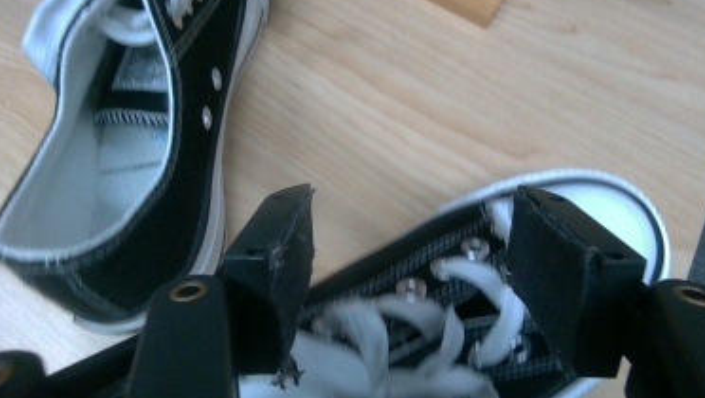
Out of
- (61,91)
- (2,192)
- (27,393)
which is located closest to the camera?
(27,393)

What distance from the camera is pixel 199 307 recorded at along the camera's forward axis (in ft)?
0.213

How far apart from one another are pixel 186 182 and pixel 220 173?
0.032 metres

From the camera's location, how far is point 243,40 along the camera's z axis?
21.6 cm

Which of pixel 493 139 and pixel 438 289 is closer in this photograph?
pixel 438 289

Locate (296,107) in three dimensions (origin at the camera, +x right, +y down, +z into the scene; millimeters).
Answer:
(-31, -51, 229)

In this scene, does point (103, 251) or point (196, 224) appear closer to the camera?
point (103, 251)

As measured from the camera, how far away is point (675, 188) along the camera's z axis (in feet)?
0.712

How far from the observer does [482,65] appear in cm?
24.4

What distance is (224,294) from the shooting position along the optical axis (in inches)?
2.73

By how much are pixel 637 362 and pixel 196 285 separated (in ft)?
0.244

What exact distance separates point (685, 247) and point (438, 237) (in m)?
0.150

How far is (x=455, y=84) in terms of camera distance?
0.783 feet

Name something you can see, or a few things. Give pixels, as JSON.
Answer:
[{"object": "laces", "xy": [415, 351]}]

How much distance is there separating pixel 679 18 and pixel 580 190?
19.4cm

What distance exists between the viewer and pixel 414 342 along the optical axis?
12.8cm

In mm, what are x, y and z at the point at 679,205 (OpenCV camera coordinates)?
(177, 4, 213)

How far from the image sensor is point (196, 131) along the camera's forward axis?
0.167 meters
